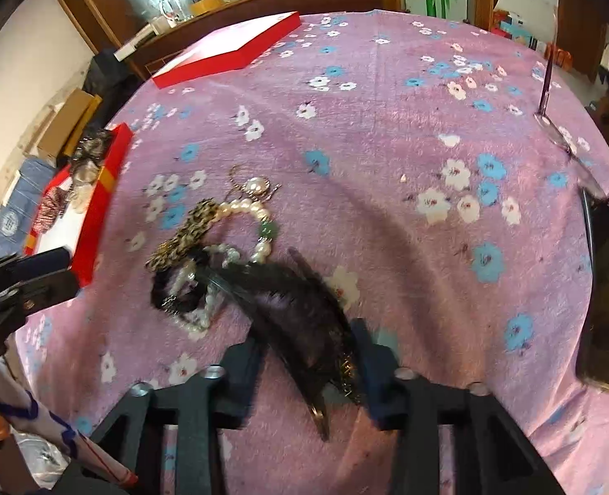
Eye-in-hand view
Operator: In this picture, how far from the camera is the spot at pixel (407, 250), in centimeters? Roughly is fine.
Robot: 14 centimeters or so.
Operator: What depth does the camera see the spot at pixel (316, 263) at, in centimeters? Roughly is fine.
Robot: Close to 15 centimeters.
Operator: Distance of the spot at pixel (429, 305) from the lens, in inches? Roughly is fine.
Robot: It's roughly 5 inches from the lens.
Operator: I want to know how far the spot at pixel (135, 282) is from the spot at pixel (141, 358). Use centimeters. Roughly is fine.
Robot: Approximately 6 centimeters.
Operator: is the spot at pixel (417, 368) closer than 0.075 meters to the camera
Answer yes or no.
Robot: No
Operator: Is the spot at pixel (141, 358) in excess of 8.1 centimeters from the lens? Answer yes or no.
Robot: Yes
